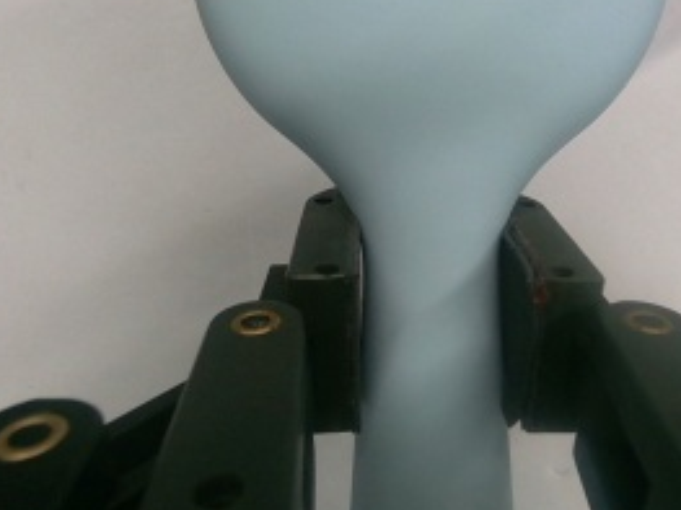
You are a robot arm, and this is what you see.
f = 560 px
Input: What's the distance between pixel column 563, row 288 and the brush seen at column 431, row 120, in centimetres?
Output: Straight line: 2.9 centimetres.
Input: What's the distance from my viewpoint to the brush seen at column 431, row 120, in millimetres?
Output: 75 millimetres, roughly.
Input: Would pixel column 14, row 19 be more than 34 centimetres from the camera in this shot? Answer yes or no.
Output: No
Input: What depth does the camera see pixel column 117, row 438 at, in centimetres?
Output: Looks like 6.6 centimetres.
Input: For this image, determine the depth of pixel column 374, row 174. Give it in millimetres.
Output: Somewhere near 80 millimetres.
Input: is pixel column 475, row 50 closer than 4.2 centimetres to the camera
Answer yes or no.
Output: No
